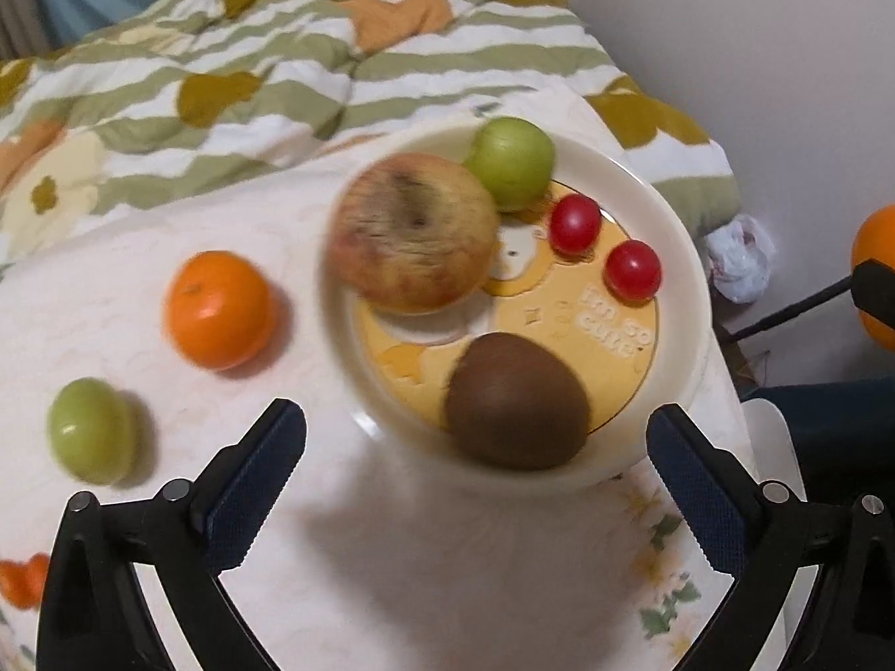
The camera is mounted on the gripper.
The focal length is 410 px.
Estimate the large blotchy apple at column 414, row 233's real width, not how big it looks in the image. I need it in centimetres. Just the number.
6.9
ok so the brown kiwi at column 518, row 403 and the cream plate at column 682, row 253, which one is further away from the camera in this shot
cream plate
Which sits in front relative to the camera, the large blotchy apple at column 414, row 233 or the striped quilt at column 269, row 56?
large blotchy apple
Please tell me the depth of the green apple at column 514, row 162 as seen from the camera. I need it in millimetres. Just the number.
194
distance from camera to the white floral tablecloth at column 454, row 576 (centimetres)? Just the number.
14.9
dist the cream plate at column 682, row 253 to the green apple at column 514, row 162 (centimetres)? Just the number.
10.5
